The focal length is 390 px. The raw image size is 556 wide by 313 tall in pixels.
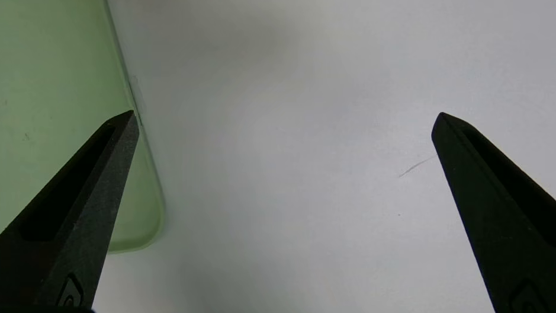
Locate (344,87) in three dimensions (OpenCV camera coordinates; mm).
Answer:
(49, -52, 289)

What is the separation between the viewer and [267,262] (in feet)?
1.08

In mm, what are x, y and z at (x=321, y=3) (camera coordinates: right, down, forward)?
(31, -110, 276)

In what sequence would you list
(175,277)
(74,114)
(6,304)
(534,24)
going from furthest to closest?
(175,277), (74,114), (534,24), (6,304)

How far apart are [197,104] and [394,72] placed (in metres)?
0.15

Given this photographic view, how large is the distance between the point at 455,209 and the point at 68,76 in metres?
0.32

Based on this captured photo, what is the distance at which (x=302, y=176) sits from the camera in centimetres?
30.8

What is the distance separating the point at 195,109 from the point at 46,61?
13.0cm

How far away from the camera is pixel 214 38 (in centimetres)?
28.6

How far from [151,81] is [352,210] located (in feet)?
0.62

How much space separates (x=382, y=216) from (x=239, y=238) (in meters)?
0.12

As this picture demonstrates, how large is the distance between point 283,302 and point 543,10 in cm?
29.3

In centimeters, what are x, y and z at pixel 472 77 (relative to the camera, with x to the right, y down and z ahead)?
(13.8, -5.6, 28.2)

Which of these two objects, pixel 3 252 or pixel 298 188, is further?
pixel 298 188

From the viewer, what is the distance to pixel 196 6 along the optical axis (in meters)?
0.28

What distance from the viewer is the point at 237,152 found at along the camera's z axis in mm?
306

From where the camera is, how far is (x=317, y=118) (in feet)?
0.97

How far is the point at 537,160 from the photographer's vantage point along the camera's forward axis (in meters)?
0.29

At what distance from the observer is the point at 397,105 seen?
29.0cm

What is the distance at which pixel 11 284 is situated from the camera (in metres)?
0.06

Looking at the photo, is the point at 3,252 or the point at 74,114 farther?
the point at 74,114

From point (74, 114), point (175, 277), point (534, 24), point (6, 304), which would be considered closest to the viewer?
point (6, 304)

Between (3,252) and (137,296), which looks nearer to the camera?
(3,252)
